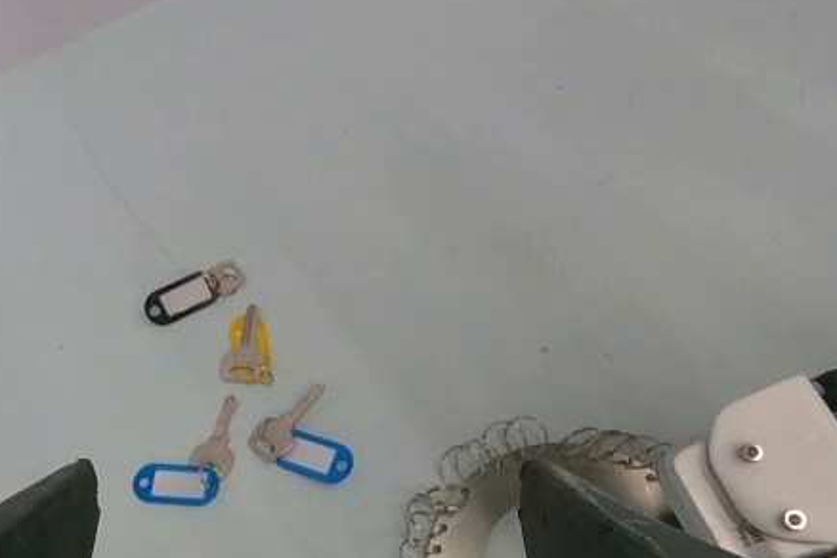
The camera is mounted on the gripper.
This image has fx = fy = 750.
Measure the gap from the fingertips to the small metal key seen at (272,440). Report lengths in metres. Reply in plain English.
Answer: Roughly 0.262 m.
